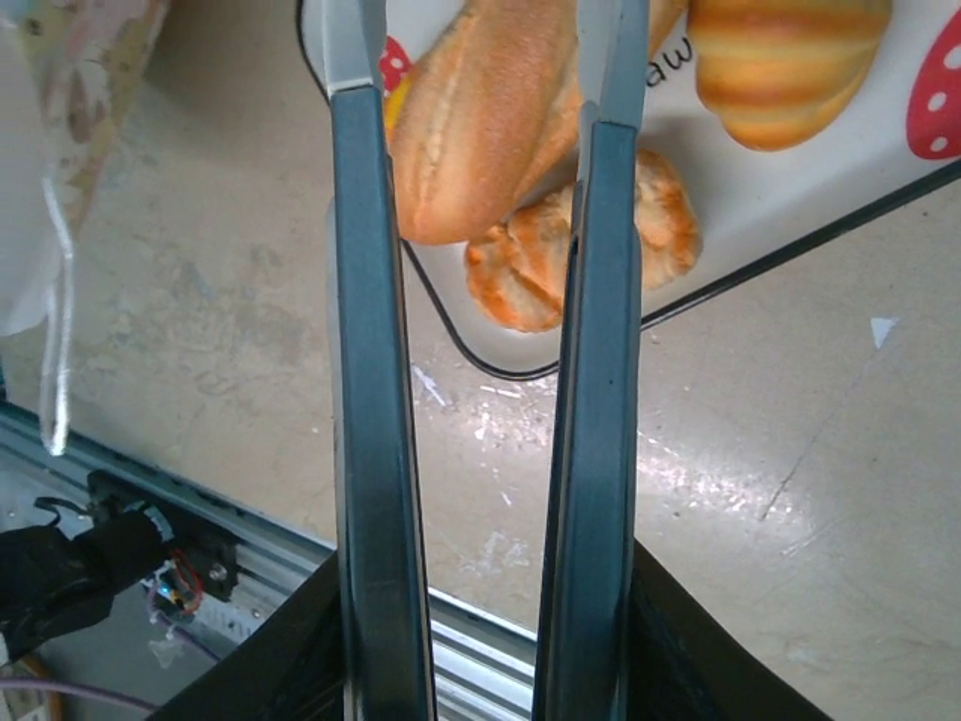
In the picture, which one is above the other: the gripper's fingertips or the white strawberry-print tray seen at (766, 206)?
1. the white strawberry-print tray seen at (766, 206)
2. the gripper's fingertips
1
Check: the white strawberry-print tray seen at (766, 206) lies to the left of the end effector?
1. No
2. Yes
1
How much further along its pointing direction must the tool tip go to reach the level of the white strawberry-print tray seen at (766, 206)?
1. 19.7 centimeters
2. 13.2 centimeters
1
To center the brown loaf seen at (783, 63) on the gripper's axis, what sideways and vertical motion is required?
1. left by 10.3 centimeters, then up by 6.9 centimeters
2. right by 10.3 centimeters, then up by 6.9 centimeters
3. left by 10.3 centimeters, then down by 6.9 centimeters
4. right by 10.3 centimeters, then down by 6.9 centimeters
2
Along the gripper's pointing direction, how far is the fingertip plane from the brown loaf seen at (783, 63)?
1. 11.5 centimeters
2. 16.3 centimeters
2
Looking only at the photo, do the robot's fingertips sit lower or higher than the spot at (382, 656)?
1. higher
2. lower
1
